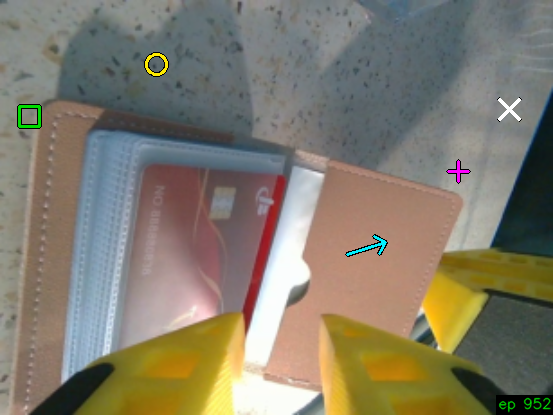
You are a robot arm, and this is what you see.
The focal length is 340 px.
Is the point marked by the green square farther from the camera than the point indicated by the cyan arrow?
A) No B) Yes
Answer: A) No
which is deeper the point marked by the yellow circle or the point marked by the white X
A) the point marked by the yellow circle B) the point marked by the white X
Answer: B) the point marked by the white X
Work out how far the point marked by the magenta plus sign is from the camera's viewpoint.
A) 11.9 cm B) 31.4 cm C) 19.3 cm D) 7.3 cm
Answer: B) 31.4 cm
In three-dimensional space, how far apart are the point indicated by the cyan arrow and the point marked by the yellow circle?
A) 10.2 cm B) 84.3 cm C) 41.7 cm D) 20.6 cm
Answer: A) 10.2 cm
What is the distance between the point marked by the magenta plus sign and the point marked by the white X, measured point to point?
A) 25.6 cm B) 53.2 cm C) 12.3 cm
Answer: C) 12.3 cm
